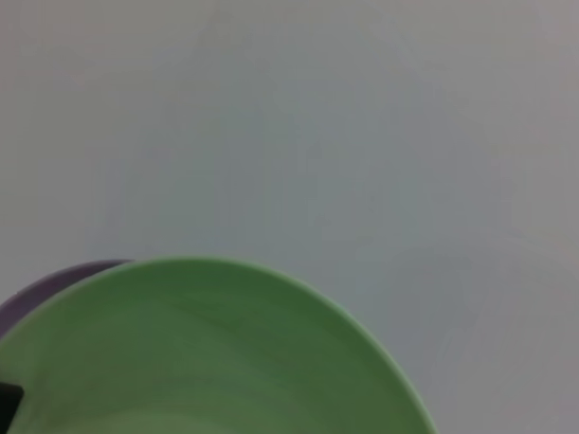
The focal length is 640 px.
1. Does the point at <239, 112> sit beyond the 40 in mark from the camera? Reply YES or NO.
NO.
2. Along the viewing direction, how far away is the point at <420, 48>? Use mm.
Close to 585 mm.
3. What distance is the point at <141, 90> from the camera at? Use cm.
That's 62.9 cm.
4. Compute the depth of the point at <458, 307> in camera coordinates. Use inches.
Somewhere near 20.9 in.
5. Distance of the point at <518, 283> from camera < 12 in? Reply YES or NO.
NO.
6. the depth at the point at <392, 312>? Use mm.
That's 541 mm.
